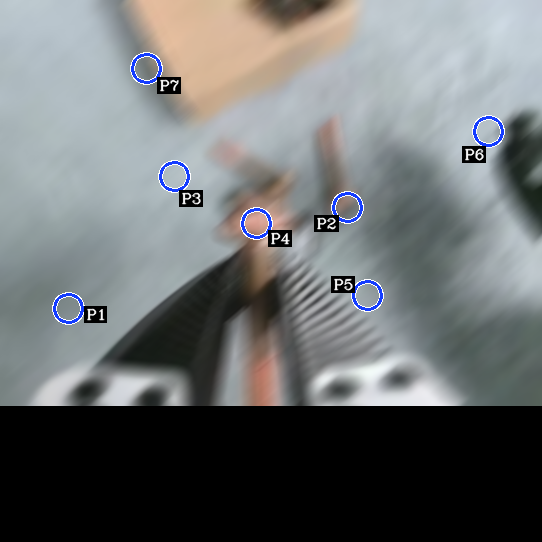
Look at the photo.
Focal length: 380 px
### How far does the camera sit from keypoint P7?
0.331 m

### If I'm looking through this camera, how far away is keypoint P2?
0.295 m

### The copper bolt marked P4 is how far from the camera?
0.125 m

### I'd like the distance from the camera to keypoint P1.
0.325 m

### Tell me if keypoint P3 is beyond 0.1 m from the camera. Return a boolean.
true

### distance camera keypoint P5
0.291 m

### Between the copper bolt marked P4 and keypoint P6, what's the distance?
0.242 m

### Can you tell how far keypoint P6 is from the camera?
0.288 m

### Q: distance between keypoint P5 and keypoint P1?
0.248 m

